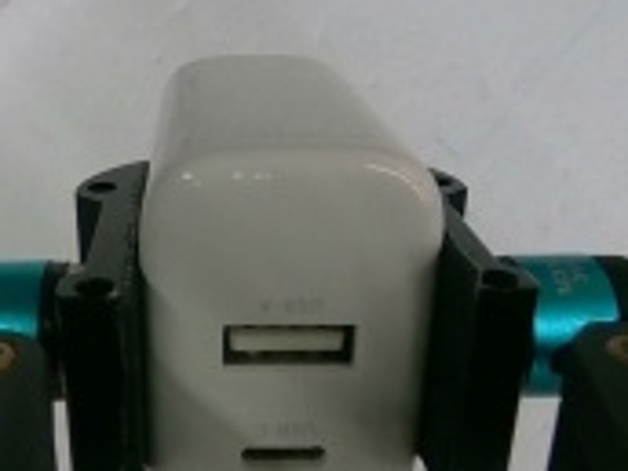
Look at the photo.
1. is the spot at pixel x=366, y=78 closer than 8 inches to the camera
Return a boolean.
false
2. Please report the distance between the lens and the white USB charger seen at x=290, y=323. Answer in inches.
3.5
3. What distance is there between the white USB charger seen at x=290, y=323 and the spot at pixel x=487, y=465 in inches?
1.1
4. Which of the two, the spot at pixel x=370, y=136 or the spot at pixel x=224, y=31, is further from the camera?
spot at pixel x=224, y=31
